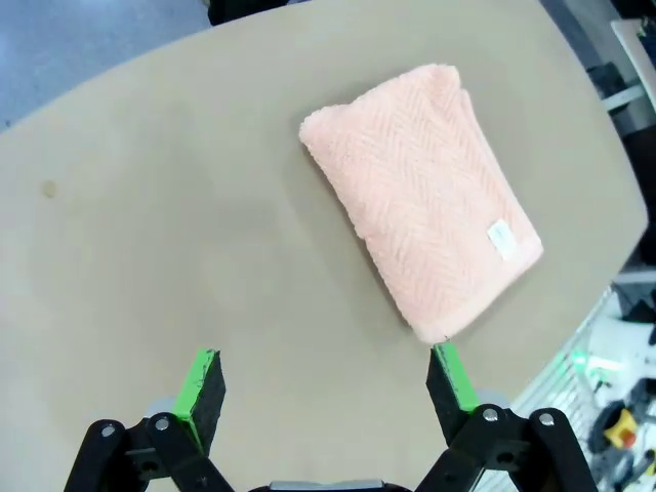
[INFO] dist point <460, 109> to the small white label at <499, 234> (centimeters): 14.6
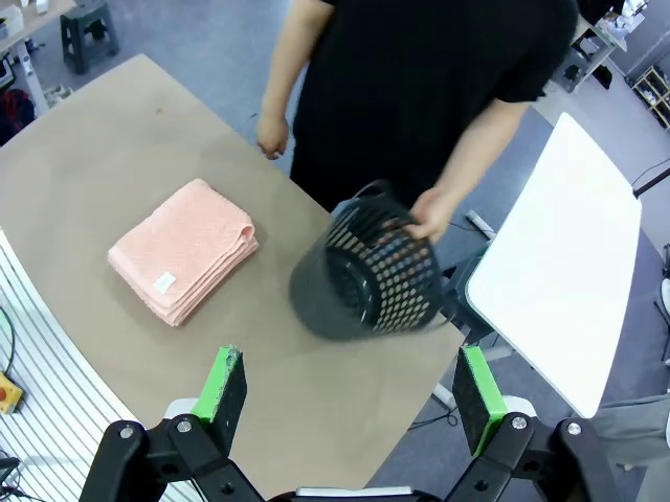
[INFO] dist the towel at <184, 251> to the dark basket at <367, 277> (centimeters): 35.9
